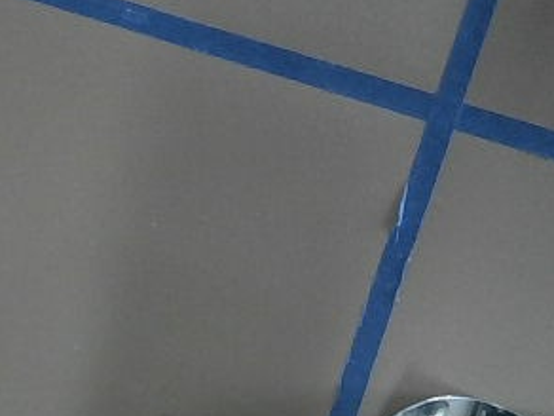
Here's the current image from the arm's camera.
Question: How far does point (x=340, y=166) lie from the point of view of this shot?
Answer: ~32.5 cm

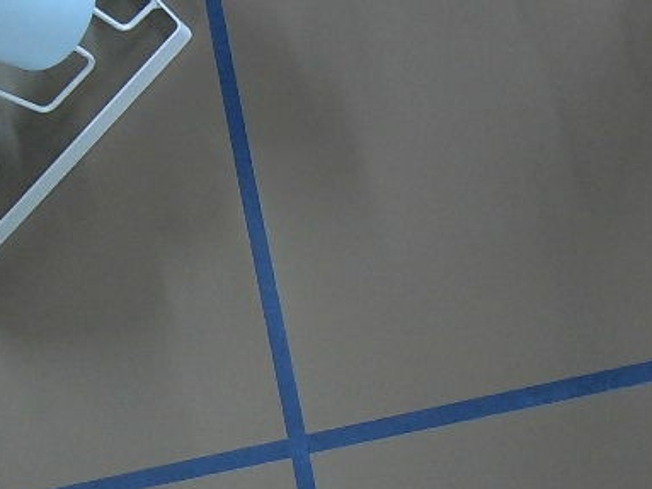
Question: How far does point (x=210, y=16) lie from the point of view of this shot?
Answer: ~46.2 cm

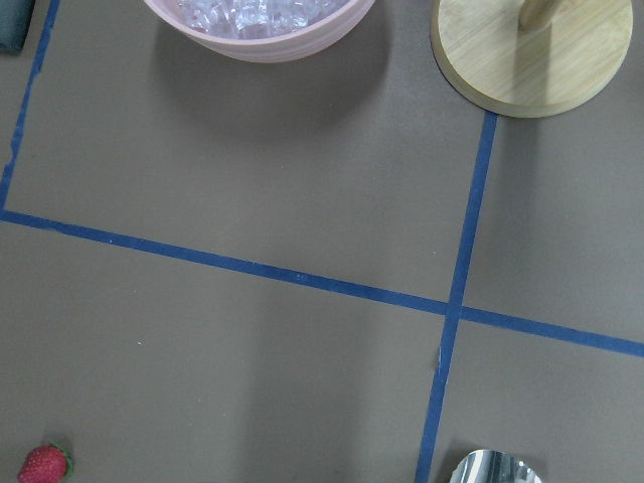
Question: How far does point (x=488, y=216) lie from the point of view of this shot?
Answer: ~36.5 cm

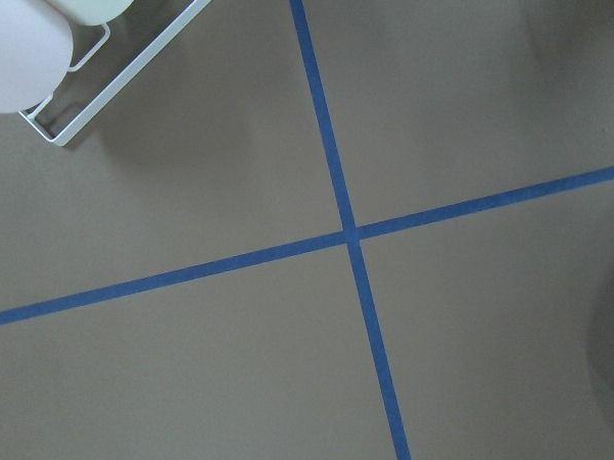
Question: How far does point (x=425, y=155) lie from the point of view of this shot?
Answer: ~36.4 cm

